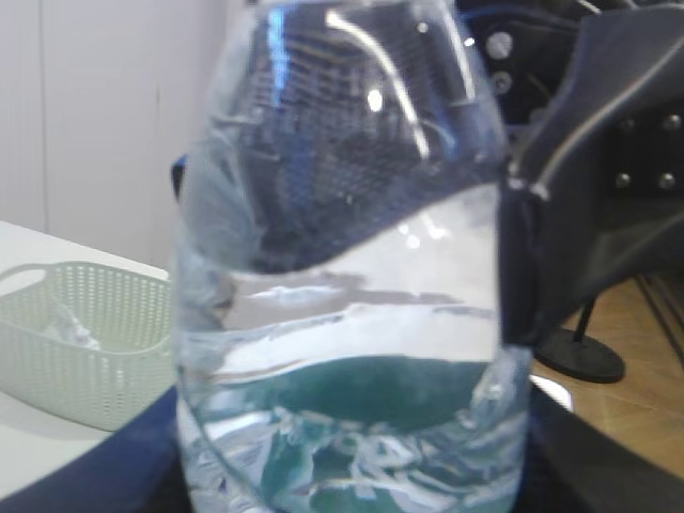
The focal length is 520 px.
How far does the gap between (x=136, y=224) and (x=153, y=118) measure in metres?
0.322

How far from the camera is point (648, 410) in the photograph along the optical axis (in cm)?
215.3

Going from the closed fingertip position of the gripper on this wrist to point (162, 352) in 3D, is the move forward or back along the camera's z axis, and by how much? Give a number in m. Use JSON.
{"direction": "forward", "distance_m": 0.351}

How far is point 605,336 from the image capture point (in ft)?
9.195

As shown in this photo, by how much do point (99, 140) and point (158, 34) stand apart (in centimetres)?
33.8

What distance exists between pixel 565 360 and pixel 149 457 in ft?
8.461

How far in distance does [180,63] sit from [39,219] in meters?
0.611

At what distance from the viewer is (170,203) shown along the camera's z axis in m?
1.720

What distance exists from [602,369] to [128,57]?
2.239m

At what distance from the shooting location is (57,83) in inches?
46.97

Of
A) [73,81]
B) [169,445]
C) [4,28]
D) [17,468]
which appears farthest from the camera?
[73,81]

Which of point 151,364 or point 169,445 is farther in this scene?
point 151,364

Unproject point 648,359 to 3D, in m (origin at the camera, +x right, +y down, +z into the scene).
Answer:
(1.507, 0.594, 2.612)

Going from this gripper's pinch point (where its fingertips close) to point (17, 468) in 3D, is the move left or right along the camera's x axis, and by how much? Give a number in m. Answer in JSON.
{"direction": "left", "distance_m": 0.266}

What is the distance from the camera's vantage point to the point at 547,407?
88mm

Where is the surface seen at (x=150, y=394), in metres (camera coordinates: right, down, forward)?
(-0.175, 0.142, 0.483)

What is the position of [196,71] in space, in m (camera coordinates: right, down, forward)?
(-0.453, -0.521, 1.638)

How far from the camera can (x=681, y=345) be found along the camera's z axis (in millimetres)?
2835

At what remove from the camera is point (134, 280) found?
60.7 cm

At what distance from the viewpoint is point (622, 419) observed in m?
2.072

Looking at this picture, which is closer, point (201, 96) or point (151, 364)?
point (151, 364)

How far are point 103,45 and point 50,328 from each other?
0.946 meters

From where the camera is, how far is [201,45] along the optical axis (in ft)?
5.323

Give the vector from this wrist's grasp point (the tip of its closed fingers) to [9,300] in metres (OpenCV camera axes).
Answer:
(-0.341, 0.031, 0.419)

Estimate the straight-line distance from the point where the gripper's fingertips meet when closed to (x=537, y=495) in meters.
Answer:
0.052

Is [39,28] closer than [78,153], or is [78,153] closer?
[39,28]

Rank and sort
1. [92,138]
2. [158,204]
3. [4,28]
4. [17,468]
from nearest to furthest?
[17,468] < [4,28] < [92,138] < [158,204]
